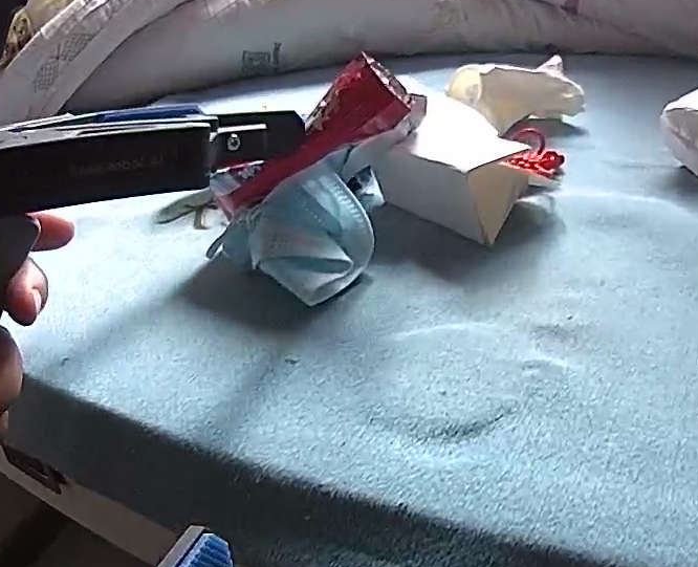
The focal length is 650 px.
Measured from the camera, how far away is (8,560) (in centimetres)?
111.9

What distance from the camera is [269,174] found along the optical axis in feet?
0.884

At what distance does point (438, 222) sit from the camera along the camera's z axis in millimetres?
292

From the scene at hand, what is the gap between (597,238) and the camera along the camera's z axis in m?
0.262

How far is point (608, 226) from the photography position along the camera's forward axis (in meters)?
0.267

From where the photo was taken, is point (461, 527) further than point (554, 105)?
No

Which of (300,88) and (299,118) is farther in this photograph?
(300,88)

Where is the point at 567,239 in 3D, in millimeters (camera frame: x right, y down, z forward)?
(92, -20, 264)

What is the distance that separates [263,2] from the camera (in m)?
0.631

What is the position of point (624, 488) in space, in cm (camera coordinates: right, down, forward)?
(6.9, 5.2, 14.9)

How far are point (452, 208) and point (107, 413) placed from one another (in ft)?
0.536

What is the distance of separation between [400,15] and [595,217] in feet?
1.345

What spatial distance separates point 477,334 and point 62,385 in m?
0.167

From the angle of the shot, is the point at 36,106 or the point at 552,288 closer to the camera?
the point at 552,288

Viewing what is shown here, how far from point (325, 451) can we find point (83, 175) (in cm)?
10.7

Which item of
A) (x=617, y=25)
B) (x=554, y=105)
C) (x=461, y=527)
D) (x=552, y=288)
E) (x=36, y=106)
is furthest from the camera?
(x=36, y=106)

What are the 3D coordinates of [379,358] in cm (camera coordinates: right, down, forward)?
(1.0, 2.5, 21.8)

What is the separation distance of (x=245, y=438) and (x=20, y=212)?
97mm

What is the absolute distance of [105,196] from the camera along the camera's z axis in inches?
7.11

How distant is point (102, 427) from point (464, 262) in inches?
6.21

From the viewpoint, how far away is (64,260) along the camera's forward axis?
0.356 meters

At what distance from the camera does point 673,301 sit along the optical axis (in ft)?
0.700

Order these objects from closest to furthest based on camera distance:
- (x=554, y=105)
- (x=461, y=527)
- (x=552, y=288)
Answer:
(x=461, y=527) → (x=552, y=288) → (x=554, y=105)
